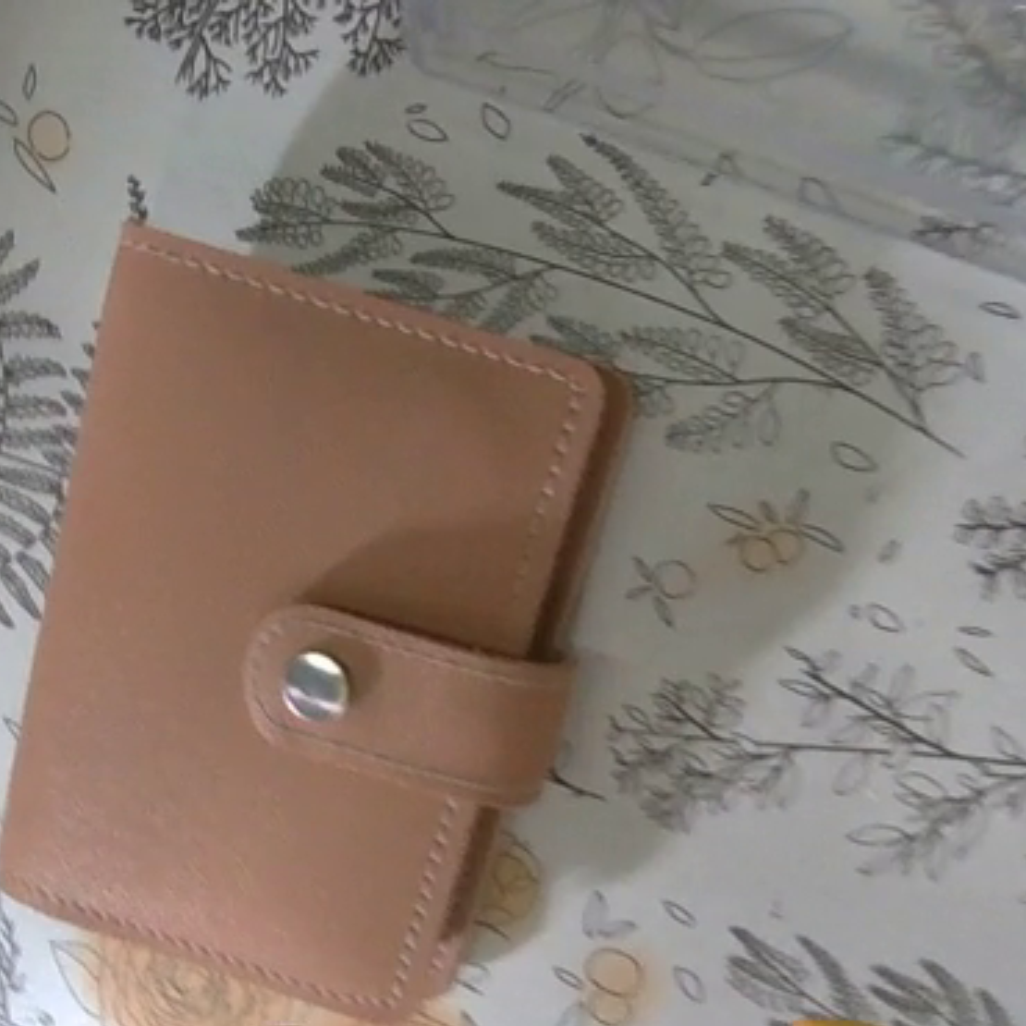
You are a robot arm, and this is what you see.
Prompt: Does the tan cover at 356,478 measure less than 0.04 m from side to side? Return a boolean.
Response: false

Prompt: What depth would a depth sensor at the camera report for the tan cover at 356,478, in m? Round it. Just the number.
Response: 0.15

